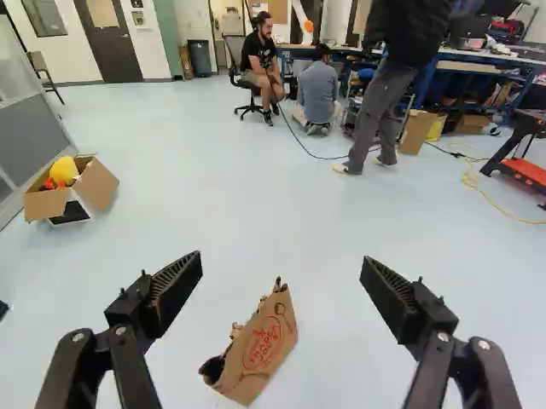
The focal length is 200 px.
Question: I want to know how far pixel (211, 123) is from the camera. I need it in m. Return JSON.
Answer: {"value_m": 2.91}

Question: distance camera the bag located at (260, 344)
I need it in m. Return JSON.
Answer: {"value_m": 0.69}

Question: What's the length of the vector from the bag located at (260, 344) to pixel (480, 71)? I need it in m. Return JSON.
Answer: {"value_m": 3.39}

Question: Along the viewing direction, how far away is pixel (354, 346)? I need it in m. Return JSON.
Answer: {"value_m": 0.85}

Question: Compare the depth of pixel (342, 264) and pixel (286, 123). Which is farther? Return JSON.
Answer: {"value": "pixel (286, 123)"}

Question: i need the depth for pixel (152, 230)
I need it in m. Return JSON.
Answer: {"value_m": 1.33}

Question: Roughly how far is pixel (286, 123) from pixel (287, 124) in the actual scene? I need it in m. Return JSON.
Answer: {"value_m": 0.07}

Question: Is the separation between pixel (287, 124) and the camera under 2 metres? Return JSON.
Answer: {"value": false}

